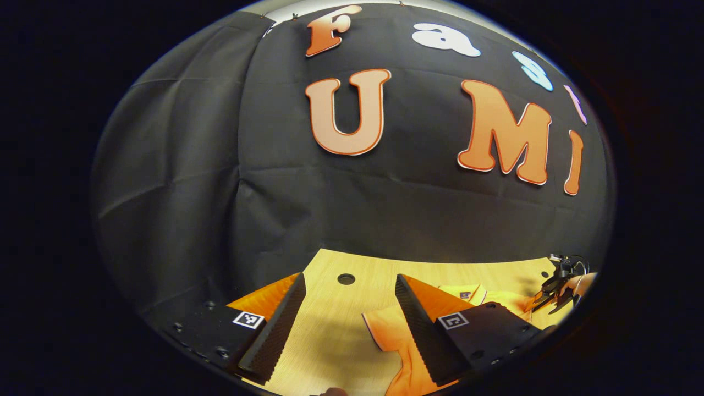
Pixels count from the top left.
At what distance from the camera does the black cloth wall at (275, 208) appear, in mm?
The camera is 636mm from the black cloth wall at (275, 208).
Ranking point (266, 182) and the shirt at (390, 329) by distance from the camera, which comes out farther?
Point (266, 182) lies farther out.
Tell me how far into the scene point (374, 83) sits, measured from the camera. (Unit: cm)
Depth: 40cm.
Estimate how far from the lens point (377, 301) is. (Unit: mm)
About 423mm from the camera.
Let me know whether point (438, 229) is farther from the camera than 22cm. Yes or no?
yes
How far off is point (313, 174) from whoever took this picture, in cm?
Roughly 62cm from the viewpoint.
